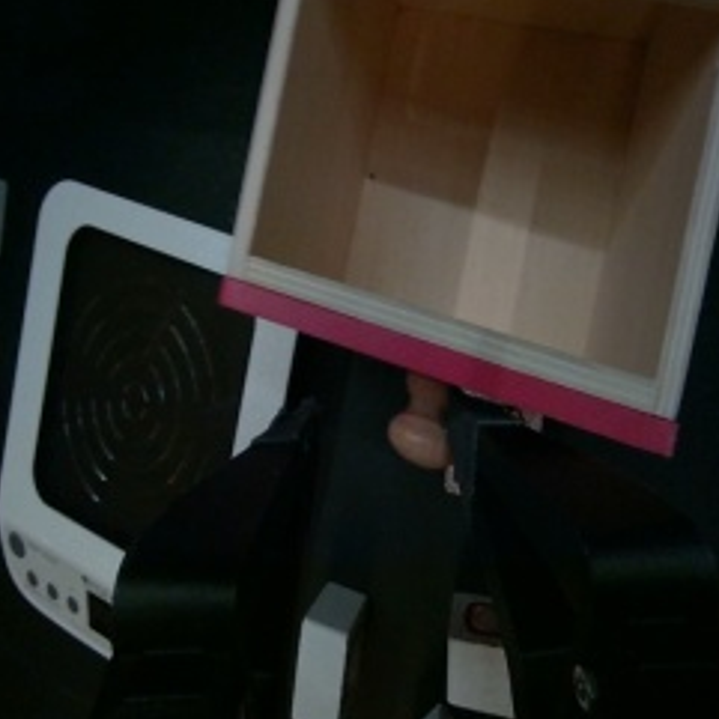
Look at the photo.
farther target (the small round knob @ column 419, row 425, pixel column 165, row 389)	pixel column 165, row 389
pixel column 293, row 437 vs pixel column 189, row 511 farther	pixel column 293, row 437
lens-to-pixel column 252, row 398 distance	213 mm
